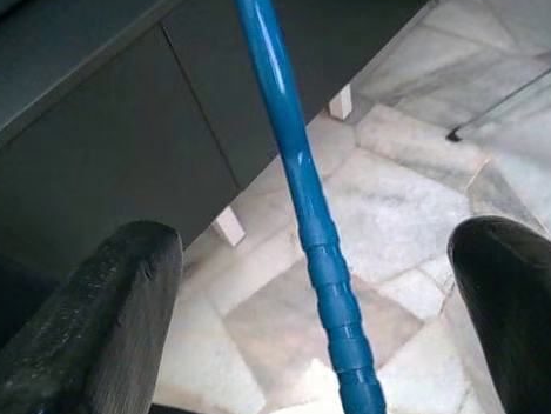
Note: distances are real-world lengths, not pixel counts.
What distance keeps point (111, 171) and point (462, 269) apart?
0.510 m

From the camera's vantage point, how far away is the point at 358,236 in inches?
36.45

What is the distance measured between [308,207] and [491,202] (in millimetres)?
888

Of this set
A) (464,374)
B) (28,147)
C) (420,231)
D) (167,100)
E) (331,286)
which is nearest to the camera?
(331,286)

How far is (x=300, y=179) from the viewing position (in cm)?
11.4

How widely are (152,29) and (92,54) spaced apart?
0.070 m

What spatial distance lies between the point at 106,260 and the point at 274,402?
0.786 m

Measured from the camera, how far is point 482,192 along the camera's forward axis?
0.916 m

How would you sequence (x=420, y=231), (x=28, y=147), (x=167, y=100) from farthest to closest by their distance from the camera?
1. (x=420, y=231)
2. (x=167, y=100)
3. (x=28, y=147)

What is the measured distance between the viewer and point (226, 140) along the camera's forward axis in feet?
2.237

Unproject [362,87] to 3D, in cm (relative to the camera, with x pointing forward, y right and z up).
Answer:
(114.7, 21.3, 28.9)

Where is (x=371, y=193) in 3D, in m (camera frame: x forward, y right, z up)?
(0.973, 0.201, 0.027)

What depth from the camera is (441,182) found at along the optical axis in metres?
0.949

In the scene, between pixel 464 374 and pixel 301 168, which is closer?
pixel 301 168

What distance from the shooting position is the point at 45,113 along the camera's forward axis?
477 mm

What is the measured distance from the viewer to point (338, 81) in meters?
0.821

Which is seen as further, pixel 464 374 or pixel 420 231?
pixel 420 231

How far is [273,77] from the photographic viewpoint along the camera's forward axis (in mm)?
112

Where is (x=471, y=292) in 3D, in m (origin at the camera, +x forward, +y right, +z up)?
(0.093, 0.040, -0.017)

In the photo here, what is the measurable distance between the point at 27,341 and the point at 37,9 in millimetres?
623

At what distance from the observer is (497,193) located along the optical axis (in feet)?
2.974

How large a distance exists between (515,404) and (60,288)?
74mm

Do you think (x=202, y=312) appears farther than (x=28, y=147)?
Yes
